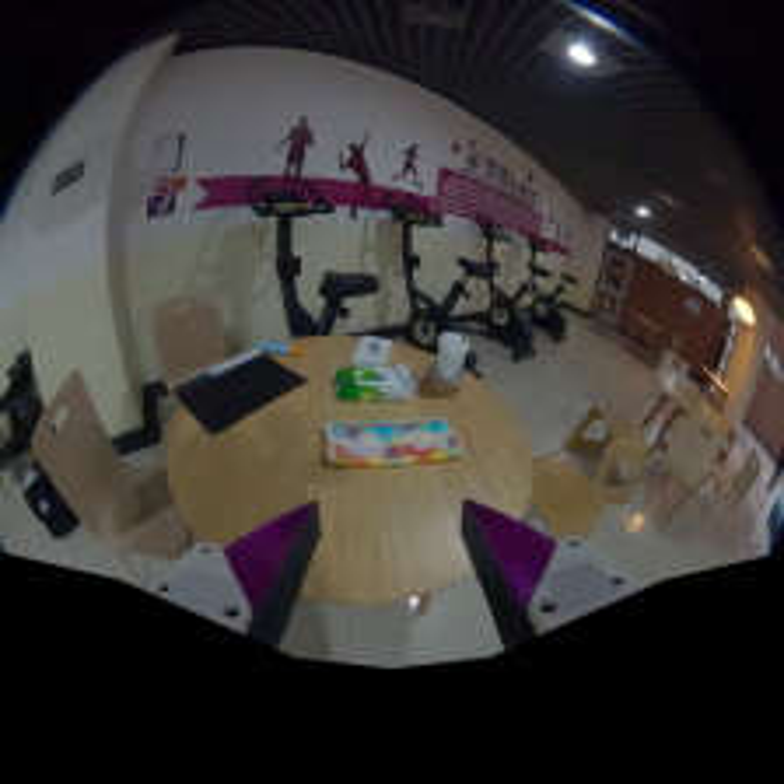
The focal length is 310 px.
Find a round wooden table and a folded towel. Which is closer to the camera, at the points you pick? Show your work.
Round wooden table: pixel (281, 491), depth ~ 50.9 cm
Folded towel: pixel (390, 442), depth ~ 64.7 cm
Comparison: 50.9 < 64.7
Closer: round wooden table
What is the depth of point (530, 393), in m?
2.677
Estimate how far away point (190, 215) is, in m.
1.392
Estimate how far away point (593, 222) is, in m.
5.063
